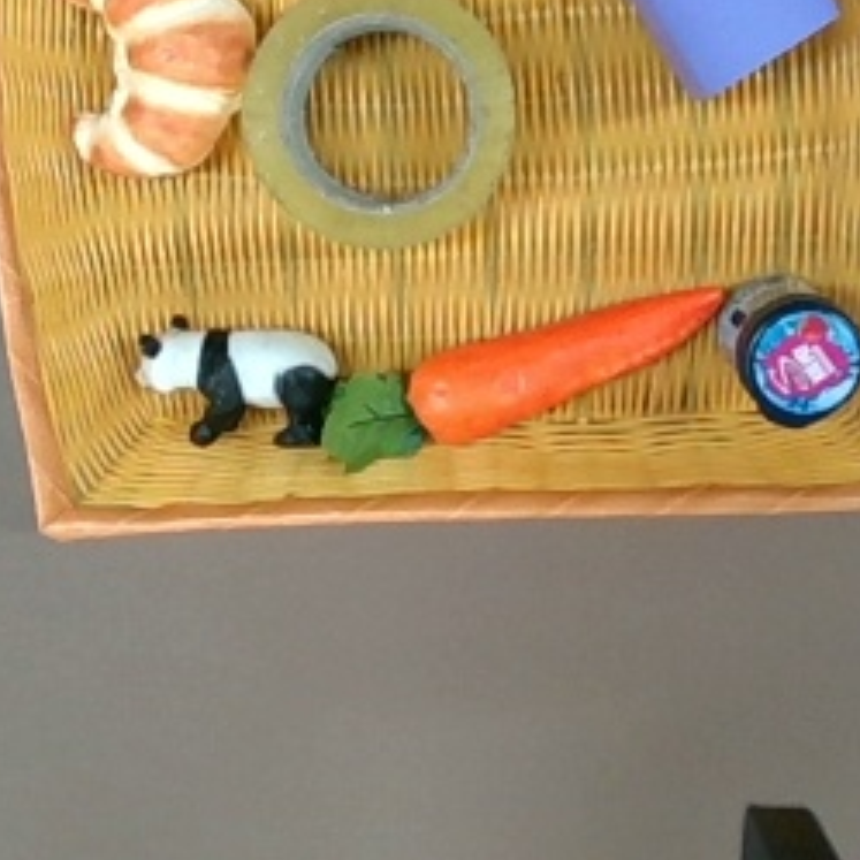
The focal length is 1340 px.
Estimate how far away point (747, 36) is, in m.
0.513
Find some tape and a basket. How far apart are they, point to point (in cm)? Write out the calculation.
Tape: at (364, 5), depth ≈ 54.1 cm
Basket: at (823, 174), depth ≈ 58.1 cm
Gap across the image ≈ 20.7 cm
Depth gap = 58.1 - 54.1 = 4.0 cm
Straight-line distance = √(gap across the image² + depth gap²) = √(20.7² + 4.0²) = 21.1 cm
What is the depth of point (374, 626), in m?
0.644
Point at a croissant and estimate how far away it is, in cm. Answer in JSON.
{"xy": [181, 22], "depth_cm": 54.8}
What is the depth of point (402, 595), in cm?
64.0
